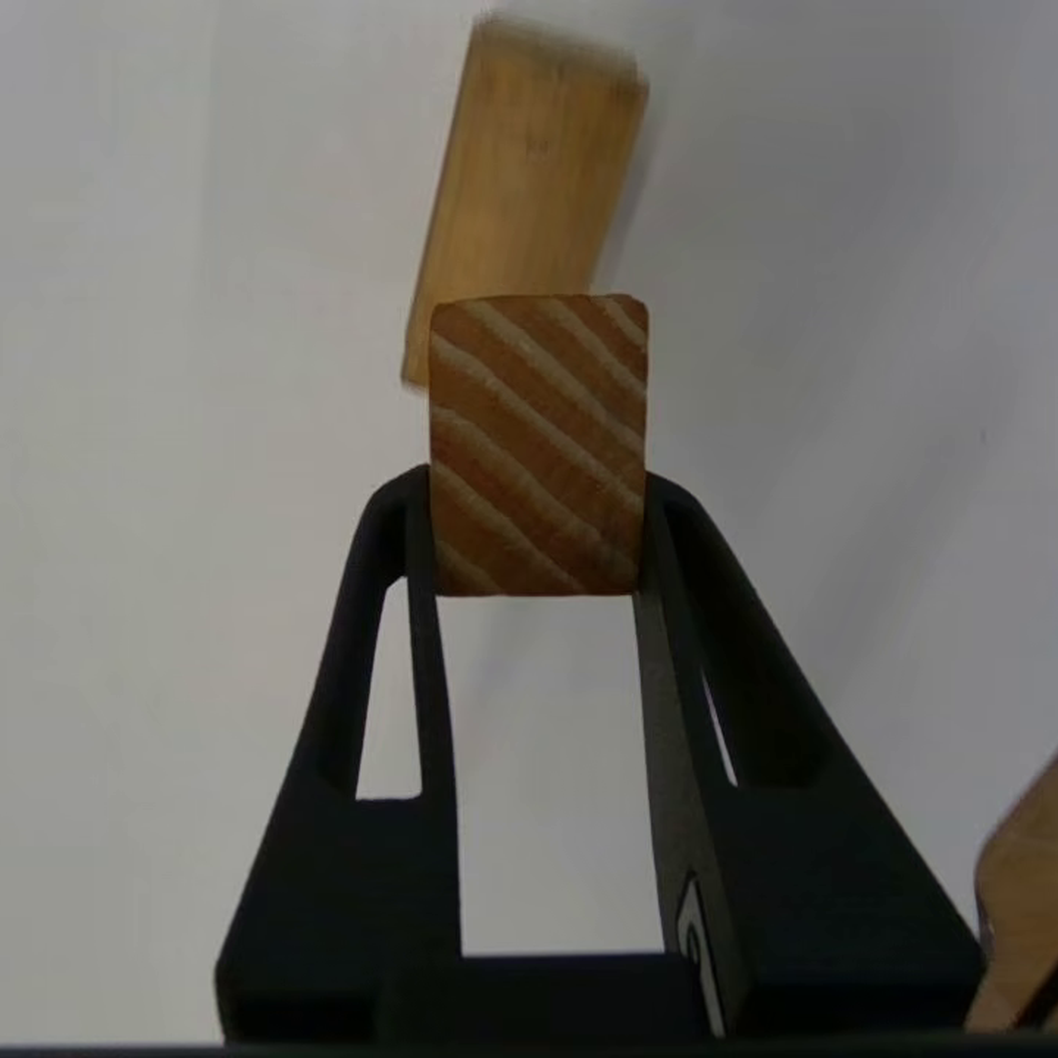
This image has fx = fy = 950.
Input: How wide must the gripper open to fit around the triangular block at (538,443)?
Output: Roughly 1.0 inches
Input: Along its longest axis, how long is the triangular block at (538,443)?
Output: Roughly 1.4 inches
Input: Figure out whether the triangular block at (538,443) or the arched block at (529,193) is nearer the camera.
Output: The triangular block
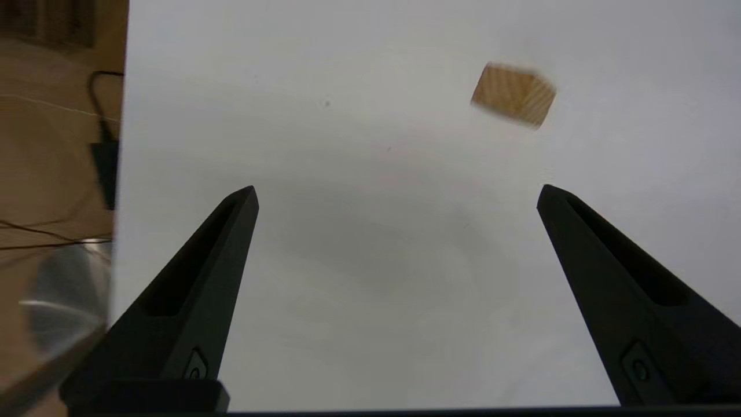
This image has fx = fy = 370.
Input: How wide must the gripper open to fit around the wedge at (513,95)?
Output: Roughly 1.2 inches
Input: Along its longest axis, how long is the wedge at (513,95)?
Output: Roughly 1.9 inches
